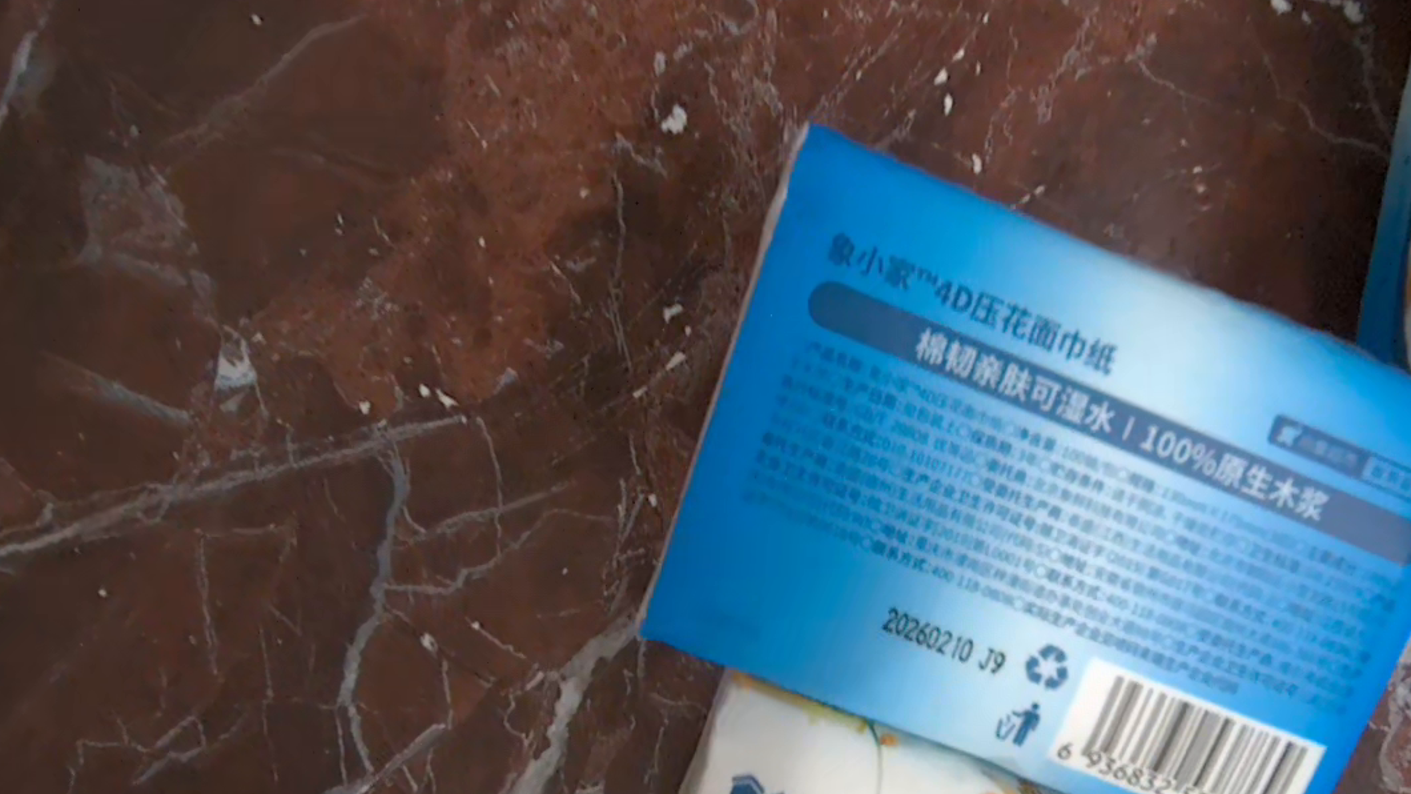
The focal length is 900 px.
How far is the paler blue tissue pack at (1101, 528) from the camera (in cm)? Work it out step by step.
Physical span: about 12.7 cm
Opposite edges: (723, 377), (1401, 649)
Apparent span = sqrt((1401 - 723)^2 + (649 - 377)^2) = 731 px
Distance = focal length * physical span / apparent span = 900 * 12.7 / 731 = 15.6 cm
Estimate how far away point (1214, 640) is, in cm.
15.6
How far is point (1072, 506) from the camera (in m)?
0.15
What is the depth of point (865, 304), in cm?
14.9
